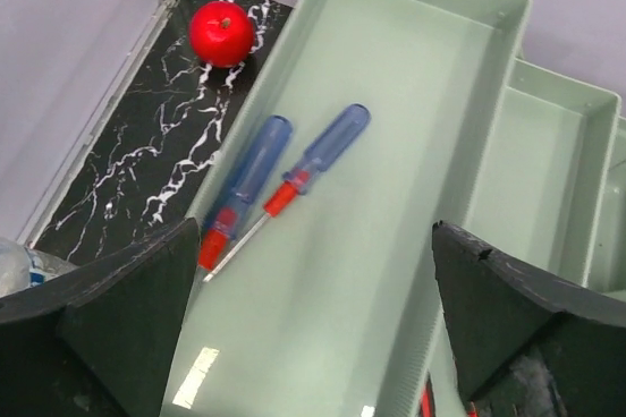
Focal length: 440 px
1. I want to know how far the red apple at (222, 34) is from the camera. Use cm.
51.5cm
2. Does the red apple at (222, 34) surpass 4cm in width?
Yes
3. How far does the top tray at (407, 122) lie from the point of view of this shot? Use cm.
34.4cm
